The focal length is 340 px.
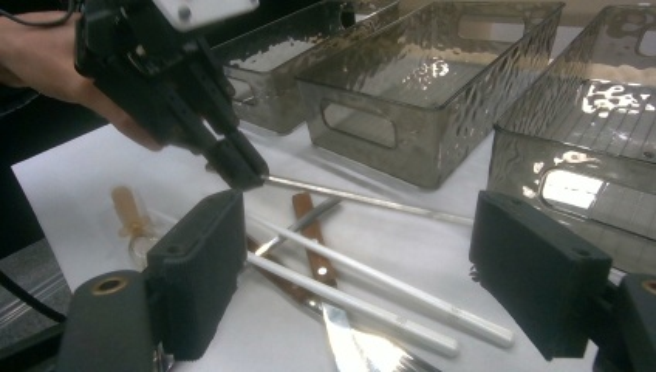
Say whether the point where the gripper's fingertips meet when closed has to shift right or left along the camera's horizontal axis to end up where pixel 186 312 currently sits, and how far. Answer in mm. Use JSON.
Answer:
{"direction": "left", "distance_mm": 36}

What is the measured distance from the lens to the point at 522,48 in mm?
304

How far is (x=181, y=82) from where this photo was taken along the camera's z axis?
0.224 metres

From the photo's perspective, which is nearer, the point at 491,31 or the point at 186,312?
the point at 186,312

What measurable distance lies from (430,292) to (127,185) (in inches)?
12.96

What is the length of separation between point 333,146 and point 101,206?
246 millimetres

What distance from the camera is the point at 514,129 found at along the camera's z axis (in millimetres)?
232

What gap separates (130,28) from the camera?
175 millimetres

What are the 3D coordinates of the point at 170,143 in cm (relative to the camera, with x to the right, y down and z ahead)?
(-9.7, -2.7, 20.8)

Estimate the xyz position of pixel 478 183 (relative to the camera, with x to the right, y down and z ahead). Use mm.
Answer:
(125, -2, 278)

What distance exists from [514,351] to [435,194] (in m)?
0.128

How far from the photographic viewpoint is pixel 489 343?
18.2cm

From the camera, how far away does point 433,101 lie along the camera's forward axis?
15.38 inches

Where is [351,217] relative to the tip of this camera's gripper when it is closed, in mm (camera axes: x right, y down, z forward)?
(11, 19, 160)

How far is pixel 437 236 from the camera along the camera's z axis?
0.244 metres

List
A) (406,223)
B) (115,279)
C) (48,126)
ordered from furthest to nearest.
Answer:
(48,126)
(406,223)
(115,279)

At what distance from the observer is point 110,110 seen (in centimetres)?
20.9

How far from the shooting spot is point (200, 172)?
0.361m

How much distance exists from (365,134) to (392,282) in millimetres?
137

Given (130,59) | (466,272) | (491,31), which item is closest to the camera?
(130,59)

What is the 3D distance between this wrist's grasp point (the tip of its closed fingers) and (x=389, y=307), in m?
0.122

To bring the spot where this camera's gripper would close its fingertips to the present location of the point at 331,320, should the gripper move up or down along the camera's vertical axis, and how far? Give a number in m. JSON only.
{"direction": "down", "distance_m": 0.074}

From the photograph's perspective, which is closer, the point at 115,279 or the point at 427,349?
the point at 115,279

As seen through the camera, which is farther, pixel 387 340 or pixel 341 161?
pixel 341 161

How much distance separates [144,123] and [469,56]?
0.415m

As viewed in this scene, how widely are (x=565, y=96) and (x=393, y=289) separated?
10.09 inches

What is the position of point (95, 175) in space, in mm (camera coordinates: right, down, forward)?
(-272, -12, 391)
